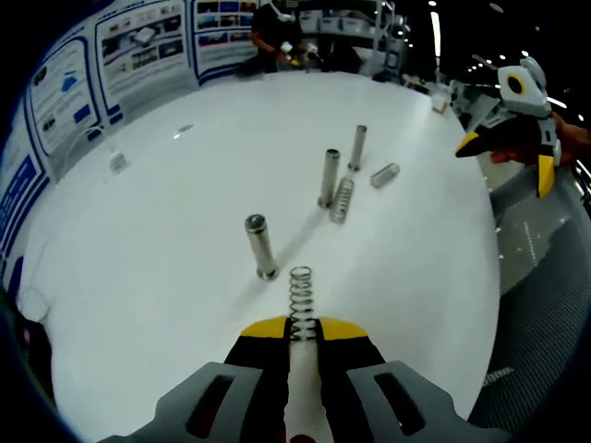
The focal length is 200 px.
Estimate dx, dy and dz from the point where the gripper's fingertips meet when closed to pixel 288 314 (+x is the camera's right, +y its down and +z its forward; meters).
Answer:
(-0.011, 0.001, 0.008)

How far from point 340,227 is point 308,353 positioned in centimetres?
10.8

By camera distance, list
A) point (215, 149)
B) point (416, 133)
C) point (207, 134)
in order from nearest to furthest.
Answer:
point (215, 149) < point (207, 134) < point (416, 133)

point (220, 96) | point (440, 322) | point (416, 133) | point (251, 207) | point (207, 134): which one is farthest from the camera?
point (220, 96)

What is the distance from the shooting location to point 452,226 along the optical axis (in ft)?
0.575

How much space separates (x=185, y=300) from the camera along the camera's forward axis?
12.4 cm

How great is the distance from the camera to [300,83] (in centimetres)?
66.5

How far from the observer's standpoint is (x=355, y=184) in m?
0.213

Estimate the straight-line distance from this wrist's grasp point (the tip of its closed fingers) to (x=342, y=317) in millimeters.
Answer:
27

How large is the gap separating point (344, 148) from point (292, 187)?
12.4 centimetres

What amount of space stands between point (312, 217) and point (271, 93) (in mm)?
541

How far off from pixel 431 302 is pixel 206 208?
22.6cm

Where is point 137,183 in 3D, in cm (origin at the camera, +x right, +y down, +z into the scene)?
(-24.9, -6.6, 22.0)

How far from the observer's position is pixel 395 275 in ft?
0.463

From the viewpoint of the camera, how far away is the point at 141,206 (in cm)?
18.8

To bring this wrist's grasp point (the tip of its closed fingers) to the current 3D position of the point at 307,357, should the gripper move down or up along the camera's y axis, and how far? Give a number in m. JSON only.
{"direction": "down", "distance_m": 0.025}

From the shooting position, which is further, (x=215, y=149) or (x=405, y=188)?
(x=215, y=149)

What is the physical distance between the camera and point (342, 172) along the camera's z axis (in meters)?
0.227

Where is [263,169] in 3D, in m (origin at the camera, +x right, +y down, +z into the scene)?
(-0.043, -0.069, 0.227)

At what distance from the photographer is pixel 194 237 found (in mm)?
162

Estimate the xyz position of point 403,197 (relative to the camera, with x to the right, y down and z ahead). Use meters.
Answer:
(0.119, -0.032, 0.201)

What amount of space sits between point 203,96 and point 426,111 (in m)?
0.892

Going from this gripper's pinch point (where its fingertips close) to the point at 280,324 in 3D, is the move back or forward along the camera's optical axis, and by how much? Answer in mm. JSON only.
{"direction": "back", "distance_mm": 24}

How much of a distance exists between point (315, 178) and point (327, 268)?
0.111 meters

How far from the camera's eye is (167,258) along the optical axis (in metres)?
0.146

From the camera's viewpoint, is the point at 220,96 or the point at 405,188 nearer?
the point at 405,188
